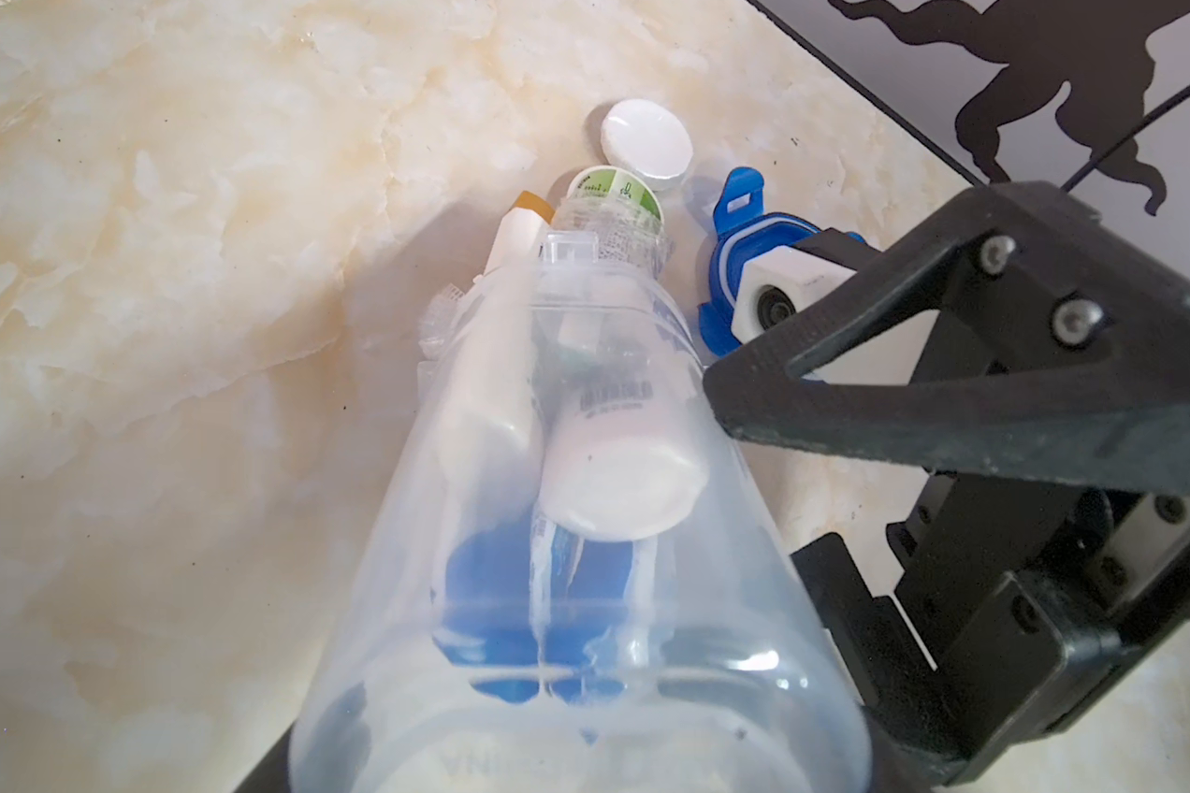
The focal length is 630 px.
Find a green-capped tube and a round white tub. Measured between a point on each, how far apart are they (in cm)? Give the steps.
Green-capped tube: pixel (609, 197), depth ~ 26.7 cm
Round white tub: pixel (646, 141), depth ~ 31.3 cm
Offset in the image plane ~ 4.3 cm
Depth offset = 31.3 - 26.7 = 4.6 cm
Straight-line distance = sqrt(offset in the image plane**2 + depth offset**2) = sqrt(4.3**2 + 4.6**2) = 6.3 cm
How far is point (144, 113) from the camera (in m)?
0.236
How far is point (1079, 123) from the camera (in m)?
0.426
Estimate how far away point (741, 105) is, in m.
0.356
